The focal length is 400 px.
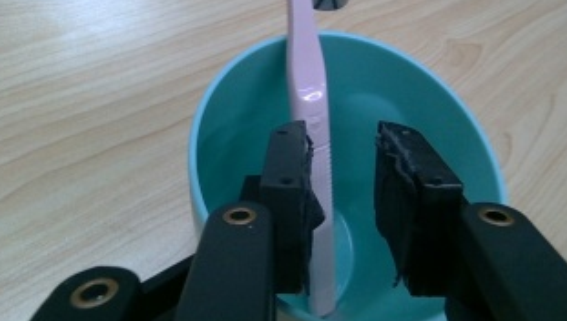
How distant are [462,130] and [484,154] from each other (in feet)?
0.04

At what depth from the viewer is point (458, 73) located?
0.27m

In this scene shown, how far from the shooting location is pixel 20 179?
0.596 feet

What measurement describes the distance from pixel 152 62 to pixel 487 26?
0.840 ft

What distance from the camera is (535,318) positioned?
50mm

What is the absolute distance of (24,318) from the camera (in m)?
0.16

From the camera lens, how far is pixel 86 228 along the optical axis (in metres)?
0.18

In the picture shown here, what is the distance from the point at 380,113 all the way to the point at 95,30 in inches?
6.81

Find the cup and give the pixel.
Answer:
[217,113]

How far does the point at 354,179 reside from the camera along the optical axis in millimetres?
172

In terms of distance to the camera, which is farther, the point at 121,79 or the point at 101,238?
the point at 121,79

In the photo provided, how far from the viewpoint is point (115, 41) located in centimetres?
22.5

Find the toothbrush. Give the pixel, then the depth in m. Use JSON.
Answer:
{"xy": [307, 68], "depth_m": 0.108}

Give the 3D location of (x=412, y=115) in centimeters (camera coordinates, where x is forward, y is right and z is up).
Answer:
(13.4, 4.5, 1.5)

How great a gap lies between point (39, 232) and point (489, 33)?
12.76 inches

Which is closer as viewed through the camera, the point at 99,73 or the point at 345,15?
the point at 99,73

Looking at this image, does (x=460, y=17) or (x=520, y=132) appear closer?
(x=520, y=132)

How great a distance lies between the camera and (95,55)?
0.22m

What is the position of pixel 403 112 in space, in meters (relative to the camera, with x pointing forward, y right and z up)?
(0.137, 0.042, 0.017)
